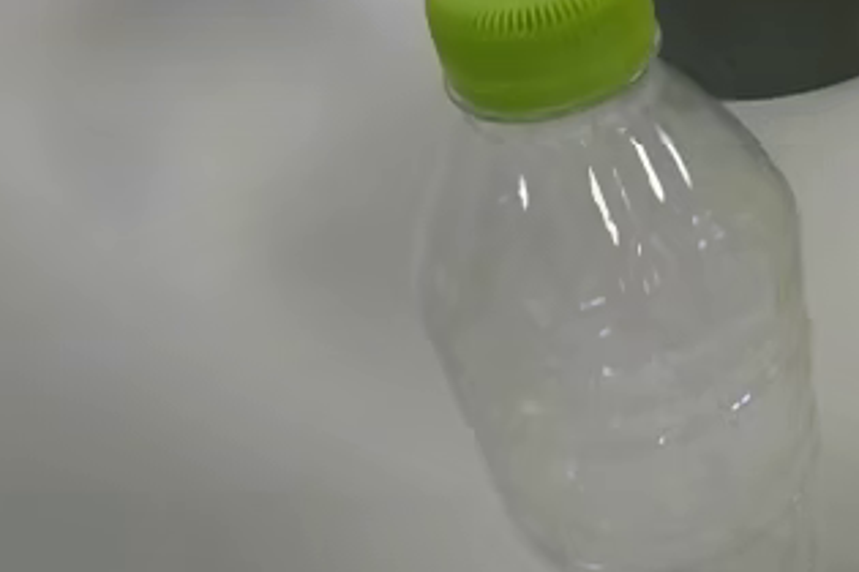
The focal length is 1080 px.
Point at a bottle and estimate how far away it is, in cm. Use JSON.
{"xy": [620, 303], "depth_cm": 15.8}
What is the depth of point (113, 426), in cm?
39.9
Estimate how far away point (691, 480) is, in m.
0.19
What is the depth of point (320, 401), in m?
0.39
